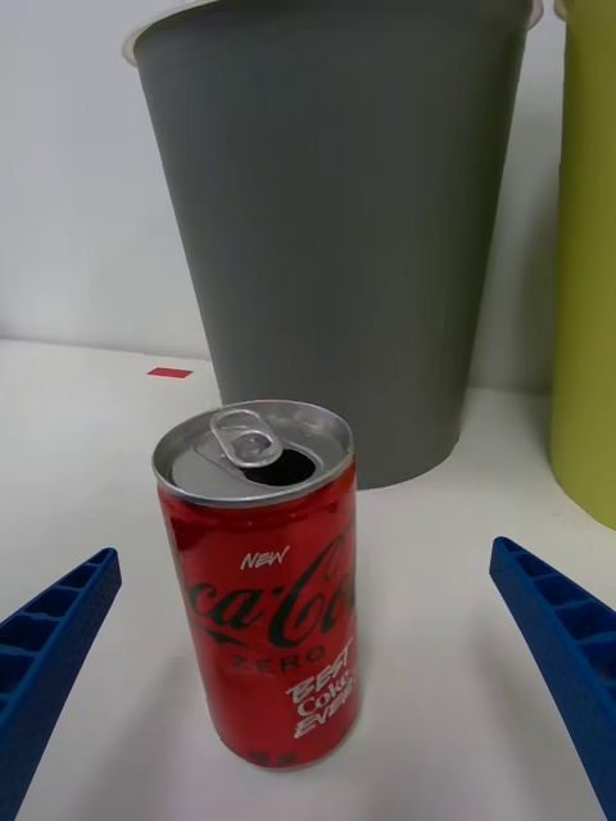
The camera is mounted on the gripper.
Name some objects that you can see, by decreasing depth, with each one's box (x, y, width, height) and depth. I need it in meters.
yellow-green trash bin: [552, 0, 64, 529], 0.246 m
gray trash bin: [124, 0, 407, 487], 0.207 m
red soda can: [153, 402, 206, 366], 0.110 m

